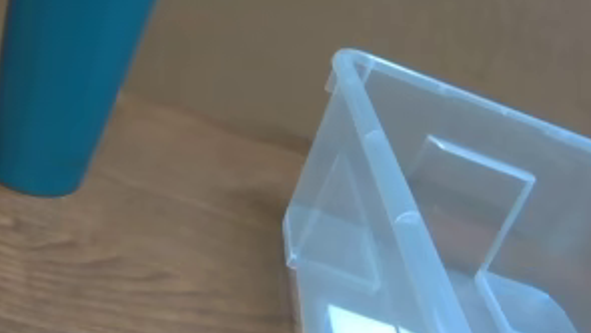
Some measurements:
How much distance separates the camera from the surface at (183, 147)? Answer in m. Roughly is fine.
0.54 m.
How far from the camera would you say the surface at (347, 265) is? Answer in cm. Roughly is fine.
34 cm.
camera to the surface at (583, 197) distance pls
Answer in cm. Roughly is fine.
53 cm.
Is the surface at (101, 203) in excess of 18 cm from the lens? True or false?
True.
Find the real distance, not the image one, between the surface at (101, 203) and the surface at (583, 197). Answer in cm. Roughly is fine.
36 cm.
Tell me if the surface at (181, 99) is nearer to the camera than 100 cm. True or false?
True.
